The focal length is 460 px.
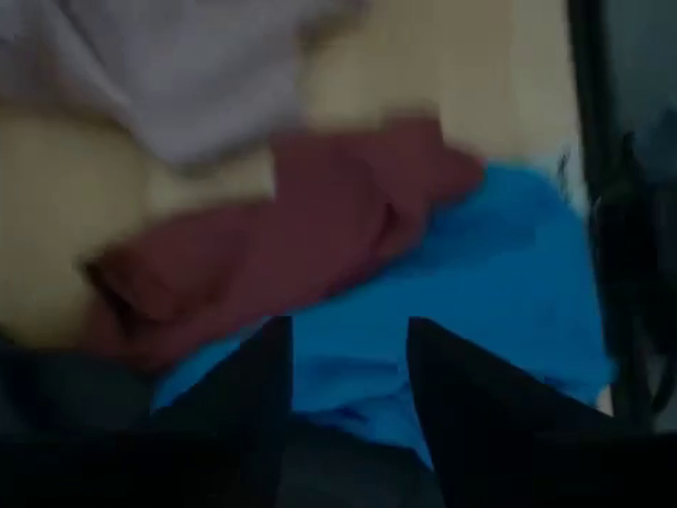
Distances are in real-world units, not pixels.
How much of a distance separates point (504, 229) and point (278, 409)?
0.135 meters

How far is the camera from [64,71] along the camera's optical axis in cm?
22.2

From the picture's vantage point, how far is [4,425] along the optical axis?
16.6 centimetres

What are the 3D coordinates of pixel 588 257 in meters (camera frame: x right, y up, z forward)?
(0.092, -0.001, 0.173)

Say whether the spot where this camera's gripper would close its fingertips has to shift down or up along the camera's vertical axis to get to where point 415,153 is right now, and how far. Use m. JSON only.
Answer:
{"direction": "up", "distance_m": 0.061}

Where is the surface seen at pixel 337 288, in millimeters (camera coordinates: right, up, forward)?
(-1, -14, 187)

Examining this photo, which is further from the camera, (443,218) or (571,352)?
(443,218)

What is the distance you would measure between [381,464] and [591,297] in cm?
10.4

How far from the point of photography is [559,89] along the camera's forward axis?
0.263 metres

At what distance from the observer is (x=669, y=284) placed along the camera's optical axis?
211 mm

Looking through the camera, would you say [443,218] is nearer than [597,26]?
Yes

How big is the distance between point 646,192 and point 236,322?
0.657 feet

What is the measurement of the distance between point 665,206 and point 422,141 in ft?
0.384

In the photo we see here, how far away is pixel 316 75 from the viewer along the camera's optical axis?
0.865ft

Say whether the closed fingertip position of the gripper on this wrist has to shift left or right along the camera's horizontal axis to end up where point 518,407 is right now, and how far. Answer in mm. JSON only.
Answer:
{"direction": "right", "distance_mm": 22}

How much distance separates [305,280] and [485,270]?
0.070 metres

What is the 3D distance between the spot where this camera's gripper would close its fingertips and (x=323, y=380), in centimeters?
7.6

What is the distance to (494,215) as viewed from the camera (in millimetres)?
193

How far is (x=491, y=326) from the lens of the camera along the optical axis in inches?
6.53

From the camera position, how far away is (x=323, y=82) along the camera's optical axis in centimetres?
26.3

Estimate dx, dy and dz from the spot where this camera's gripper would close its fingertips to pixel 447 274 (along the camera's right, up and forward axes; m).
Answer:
(0.038, 0.012, 0.066)

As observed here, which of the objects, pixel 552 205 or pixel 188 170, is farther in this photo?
pixel 188 170

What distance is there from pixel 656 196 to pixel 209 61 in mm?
222

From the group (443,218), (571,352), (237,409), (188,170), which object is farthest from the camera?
(188,170)

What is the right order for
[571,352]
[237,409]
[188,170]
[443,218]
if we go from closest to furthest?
[237,409]
[571,352]
[443,218]
[188,170]

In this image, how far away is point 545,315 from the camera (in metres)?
0.165

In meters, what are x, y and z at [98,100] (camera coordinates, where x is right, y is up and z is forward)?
(-0.127, 0.081, 0.233)
